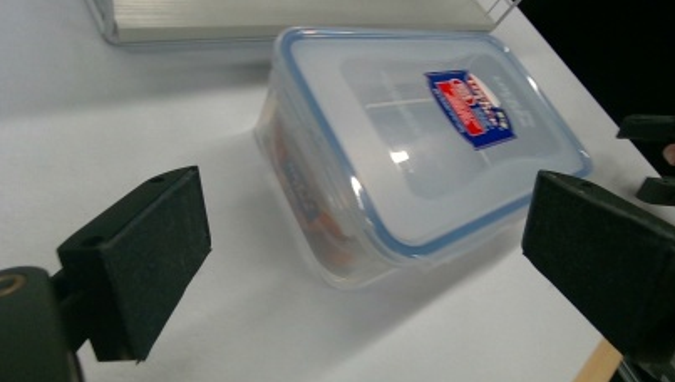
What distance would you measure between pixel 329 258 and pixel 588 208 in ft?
0.40

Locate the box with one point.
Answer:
(406, 144)

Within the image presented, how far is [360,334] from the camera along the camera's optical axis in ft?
0.60

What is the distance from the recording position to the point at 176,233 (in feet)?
0.27

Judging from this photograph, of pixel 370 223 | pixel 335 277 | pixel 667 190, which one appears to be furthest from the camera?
pixel 667 190

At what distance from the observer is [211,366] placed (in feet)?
0.48

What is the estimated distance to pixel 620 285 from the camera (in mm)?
70

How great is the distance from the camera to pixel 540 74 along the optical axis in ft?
1.45

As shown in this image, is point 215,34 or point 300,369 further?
point 215,34

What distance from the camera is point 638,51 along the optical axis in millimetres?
514

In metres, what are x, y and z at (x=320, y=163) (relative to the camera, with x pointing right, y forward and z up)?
(-0.007, 0.156, 0.012)

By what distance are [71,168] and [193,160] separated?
5.2cm

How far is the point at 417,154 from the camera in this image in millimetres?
168

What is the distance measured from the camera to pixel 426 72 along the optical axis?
202 mm

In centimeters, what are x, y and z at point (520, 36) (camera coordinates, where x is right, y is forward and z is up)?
(24.0, 47.4, 20.4)

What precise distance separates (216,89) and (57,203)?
4.13 inches

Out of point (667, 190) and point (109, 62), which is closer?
point (109, 62)

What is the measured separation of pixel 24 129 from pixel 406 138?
17.0cm
